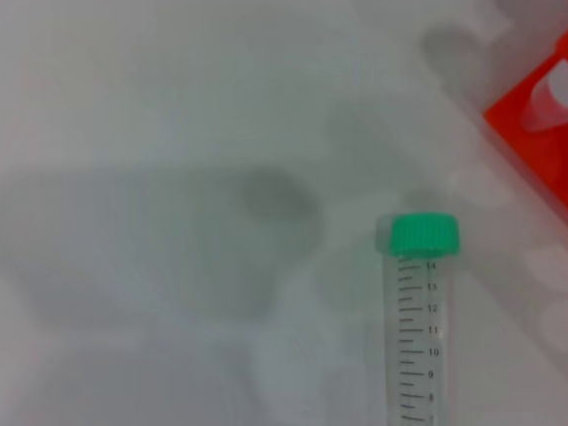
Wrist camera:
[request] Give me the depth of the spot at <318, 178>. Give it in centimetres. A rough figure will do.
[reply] I'd say 20 cm.
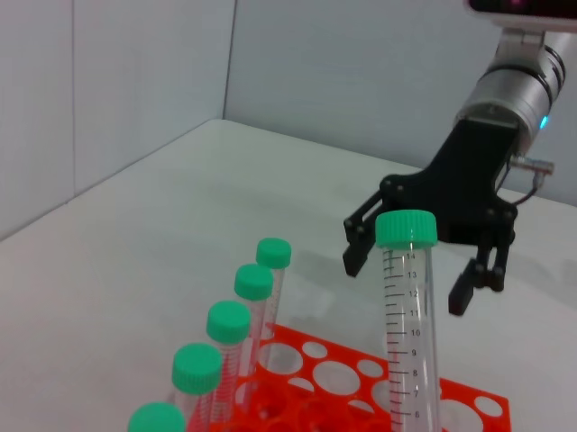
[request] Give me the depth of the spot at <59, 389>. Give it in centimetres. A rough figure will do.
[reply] I'd say 36 cm.
